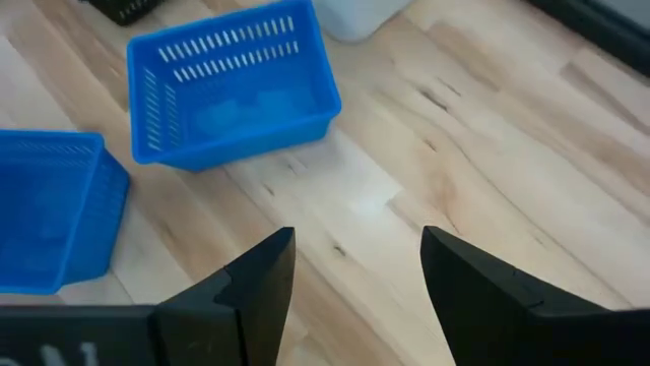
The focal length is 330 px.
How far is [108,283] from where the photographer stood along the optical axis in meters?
0.269

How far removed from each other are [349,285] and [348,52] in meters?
0.217

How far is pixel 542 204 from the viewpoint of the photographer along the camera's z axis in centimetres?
26.4

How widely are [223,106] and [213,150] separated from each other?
80 millimetres

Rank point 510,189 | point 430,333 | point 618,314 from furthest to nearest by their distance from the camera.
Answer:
point 510,189 > point 430,333 > point 618,314

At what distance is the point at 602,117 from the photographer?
28.3 cm

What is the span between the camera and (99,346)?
0.119ft

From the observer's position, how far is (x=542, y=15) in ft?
1.047

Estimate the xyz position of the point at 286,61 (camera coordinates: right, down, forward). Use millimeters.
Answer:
(-45, -119, 321)

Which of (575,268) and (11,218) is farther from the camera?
(11,218)

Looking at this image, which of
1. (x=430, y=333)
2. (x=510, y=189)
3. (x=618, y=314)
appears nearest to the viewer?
(x=618, y=314)

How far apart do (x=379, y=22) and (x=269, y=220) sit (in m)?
0.219

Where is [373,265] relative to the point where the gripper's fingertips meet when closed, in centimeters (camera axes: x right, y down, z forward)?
(2.1, 4.5, 14.9)

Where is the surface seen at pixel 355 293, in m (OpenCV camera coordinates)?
(0.018, 0.083, 0.253)

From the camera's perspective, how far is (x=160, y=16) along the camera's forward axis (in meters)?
0.355

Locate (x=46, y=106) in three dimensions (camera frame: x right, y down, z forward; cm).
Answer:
(-29.0, -7.9, 33.0)

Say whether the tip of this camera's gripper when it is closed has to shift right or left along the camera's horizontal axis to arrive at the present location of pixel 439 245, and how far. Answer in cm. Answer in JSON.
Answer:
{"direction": "right", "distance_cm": 1.9}

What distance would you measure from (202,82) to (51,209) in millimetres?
176

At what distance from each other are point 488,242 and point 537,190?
6.2 centimetres

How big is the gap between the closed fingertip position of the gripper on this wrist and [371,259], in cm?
15.8

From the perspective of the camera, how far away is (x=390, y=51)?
0.319 metres

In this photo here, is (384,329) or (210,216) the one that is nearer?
(384,329)

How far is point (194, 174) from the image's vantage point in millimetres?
293

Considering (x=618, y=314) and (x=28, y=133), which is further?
(x=28, y=133)

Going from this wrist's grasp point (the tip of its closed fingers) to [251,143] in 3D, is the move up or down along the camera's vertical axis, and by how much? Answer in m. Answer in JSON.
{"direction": "up", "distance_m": 0.050}

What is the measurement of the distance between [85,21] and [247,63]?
0.208 meters

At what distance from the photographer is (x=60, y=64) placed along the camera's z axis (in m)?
0.345
